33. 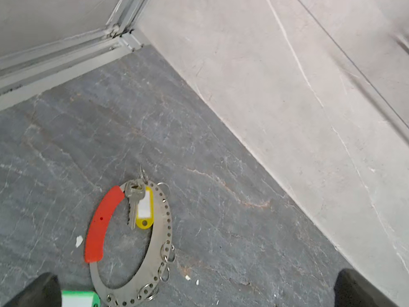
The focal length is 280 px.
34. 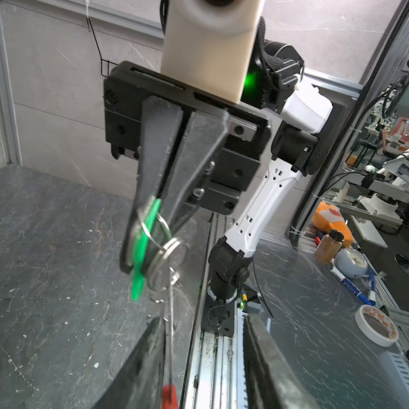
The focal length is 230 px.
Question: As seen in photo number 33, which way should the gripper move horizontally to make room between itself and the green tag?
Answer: right

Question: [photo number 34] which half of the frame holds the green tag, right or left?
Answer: left

